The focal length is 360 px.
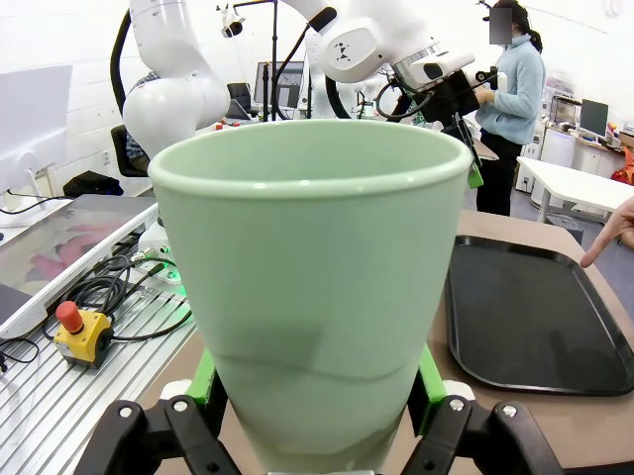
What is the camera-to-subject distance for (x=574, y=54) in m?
3.215

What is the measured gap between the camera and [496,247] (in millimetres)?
574

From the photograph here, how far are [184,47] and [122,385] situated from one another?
0.574 metres

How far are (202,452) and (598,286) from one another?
2.121ft

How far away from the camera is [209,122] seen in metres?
0.627

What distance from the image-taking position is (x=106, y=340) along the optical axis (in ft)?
1.642

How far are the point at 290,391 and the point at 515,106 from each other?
187.3cm

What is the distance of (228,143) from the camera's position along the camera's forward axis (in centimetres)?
11.1

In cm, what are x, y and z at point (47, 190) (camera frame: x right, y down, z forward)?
(-191.4, -39.1, 198.4)

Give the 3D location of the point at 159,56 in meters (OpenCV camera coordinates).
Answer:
(-0.282, -0.337, 0.531)

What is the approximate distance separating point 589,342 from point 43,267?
97.8 cm

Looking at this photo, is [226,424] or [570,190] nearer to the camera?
[226,424]

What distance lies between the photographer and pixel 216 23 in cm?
316.4

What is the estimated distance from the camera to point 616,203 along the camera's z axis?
3.105 ft

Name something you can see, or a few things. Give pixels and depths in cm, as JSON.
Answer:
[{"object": "tumbler", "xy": [311, 288], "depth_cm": 6.5}, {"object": "emergency-stop box", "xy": [81, 332], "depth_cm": 45.9}]

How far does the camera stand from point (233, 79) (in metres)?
3.727

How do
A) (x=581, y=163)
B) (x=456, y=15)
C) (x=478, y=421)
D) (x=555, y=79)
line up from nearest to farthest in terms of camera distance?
(x=478, y=421), (x=581, y=163), (x=456, y=15), (x=555, y=79)

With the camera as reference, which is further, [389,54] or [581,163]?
[581,163]
